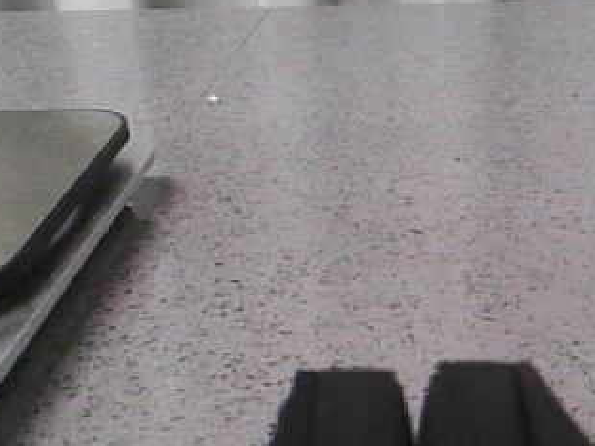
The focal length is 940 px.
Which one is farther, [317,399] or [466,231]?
[466,231]

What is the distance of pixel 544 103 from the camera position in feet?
1.552

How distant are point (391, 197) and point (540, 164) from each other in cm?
7.2

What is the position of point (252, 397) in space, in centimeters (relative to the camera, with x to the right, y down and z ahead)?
(-1.3, 5.1, 28.0)

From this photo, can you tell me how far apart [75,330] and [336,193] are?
12.7cm

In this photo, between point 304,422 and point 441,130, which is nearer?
point 304,422

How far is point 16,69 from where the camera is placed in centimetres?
58.6

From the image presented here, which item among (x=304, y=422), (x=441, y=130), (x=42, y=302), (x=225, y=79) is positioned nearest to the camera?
(x=304, y=422)

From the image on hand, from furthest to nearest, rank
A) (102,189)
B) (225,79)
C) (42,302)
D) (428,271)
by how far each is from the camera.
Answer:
1. (225,79)
2. (102,189)
3. (428,271)
4. (42,302)

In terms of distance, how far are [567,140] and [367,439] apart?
1.193 feet

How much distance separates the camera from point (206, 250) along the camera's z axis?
362 millimetres

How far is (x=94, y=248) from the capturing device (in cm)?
37.0

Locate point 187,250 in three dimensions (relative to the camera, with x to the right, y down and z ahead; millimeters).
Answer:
(-41, 10, 363)

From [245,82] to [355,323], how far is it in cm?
25.8

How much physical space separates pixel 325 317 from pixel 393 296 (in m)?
0.026

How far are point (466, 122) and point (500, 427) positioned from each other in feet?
1.239

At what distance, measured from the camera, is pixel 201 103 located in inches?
20.02

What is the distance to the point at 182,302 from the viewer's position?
1.081 feet

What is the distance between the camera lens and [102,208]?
350mm

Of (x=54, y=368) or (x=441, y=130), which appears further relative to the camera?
(x=441, y=130)

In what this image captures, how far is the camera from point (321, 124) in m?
0.471

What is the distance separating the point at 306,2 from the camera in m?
0.699

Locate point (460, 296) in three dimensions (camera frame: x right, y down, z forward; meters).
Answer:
(0.056, 0.025, 0.318)
